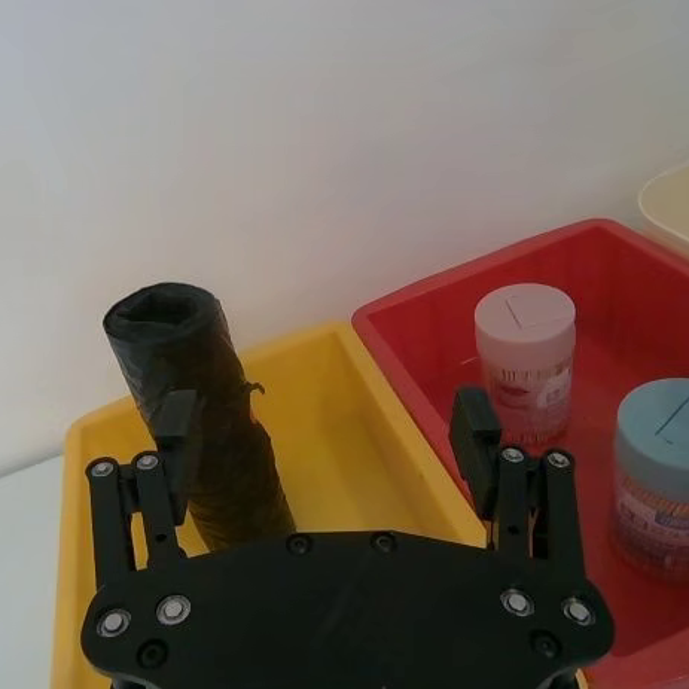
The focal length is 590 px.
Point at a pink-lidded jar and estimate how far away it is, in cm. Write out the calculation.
Position in the image: (526, 335)
Edge pixels: (482, 363), (572, 363)
Span in pixels = 572 - 482 = 90 px
Actual span: about 4.6 cm
Depth = focal length * actual span / span in pixels = 590 * 4.6 / 90 = 30.2 cm
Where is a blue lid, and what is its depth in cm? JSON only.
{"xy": [685, 430], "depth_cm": 22.7}
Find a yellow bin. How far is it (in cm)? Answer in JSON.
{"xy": [357, 465], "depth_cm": 36.6}
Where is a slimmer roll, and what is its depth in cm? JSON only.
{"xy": [168, 335], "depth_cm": 22.6}
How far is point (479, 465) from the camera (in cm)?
15.1
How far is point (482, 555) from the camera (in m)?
0.11
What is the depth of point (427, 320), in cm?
38.1
